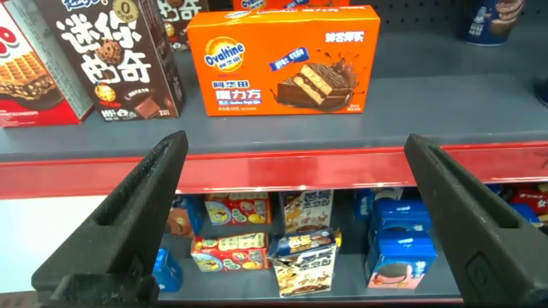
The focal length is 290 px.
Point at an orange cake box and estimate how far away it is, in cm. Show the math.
Position in the image: (284, 59)
Edge pixels: (195, 65), (373, 59)
Size in the image = sqrt((373 - 195)^2 + (65 - 59)^2) = 178 px
True size ≈ 16.9 cm
Depth = focal length * true size / size in the image = 290 * 16.9 / 178 = 27.5 cm
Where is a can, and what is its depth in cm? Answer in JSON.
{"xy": [495, 13], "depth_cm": 39.6}
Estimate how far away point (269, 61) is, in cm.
27.2
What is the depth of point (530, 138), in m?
0.282
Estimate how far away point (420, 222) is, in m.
0.547
